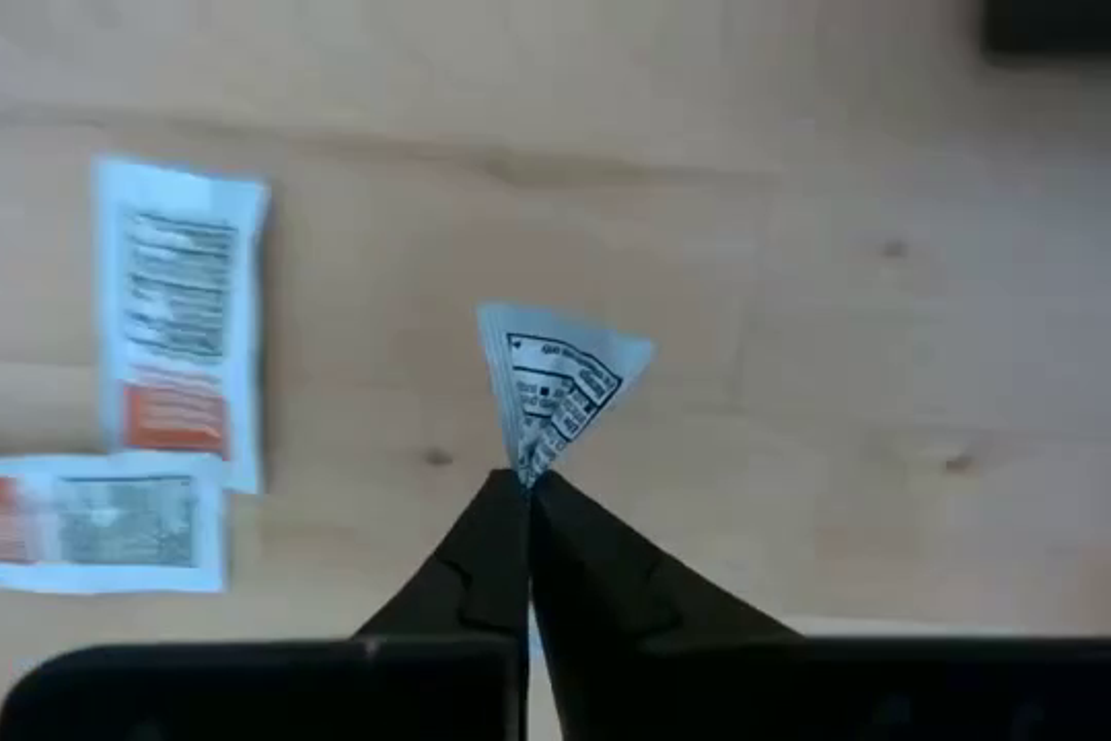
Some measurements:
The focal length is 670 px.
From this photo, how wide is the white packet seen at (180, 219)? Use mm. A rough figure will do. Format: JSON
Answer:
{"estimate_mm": 29}
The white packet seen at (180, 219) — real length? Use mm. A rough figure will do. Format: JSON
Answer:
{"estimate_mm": 51}
